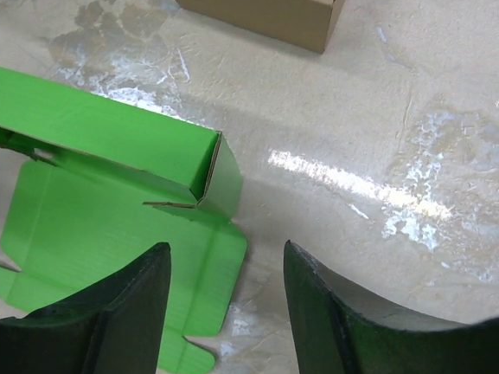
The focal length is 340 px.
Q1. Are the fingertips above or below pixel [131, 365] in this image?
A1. above

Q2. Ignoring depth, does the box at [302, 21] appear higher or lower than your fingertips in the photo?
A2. higher

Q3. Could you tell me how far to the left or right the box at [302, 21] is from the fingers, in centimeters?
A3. right by 3.6 cm

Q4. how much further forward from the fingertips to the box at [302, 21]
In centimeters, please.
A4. 9.2 cm

